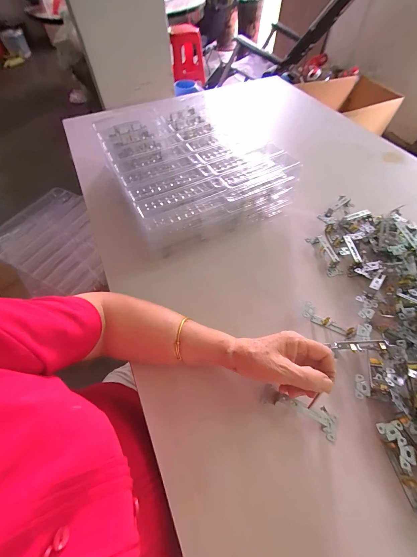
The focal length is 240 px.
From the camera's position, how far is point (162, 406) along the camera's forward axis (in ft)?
1.180

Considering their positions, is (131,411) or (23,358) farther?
(131,411)

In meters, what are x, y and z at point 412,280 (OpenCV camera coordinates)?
(0.380, 0.003, 0.439)

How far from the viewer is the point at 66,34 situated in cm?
140.0

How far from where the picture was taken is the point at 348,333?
15.60 inches

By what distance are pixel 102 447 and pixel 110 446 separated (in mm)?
10

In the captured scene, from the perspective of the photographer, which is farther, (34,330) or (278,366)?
(278,366)

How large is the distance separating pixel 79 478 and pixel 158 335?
6.63 inches

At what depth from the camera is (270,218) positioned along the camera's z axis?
0.565 m

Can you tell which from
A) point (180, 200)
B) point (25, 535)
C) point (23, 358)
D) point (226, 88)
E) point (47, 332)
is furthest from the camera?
point (226, 88)

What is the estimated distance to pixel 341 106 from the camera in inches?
83.14

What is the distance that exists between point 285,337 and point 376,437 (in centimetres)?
19.0

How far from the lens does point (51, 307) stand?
0.933ft

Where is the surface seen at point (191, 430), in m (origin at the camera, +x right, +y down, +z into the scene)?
(-0.025, 0.222, 0.345)

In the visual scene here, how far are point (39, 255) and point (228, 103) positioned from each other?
1050mm

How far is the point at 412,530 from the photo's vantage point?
27.8cm

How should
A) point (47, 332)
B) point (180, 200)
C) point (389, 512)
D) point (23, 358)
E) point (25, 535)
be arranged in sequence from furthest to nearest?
point (180, 200) → point (389, 512) → point (47, 332) → point (23, 358) → point (25, 535)

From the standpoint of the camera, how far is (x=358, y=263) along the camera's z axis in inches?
18.08

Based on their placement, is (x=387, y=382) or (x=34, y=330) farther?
(x=387, y=382)

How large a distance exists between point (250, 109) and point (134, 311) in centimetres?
123.2

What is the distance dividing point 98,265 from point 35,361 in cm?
52.6

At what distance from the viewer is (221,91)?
1058mm

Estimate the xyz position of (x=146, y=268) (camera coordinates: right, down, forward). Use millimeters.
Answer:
(-129, -20, 487)
